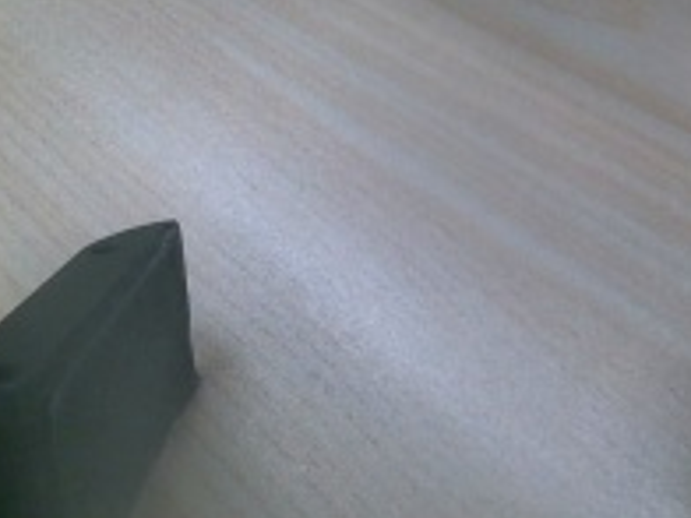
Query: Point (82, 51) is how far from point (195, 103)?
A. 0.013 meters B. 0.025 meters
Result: B
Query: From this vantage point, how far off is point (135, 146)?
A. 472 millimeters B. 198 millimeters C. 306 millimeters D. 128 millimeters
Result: D
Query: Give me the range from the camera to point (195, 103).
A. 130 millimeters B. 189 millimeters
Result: A
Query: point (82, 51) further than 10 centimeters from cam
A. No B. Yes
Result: B
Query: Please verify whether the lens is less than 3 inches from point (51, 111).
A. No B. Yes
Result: A
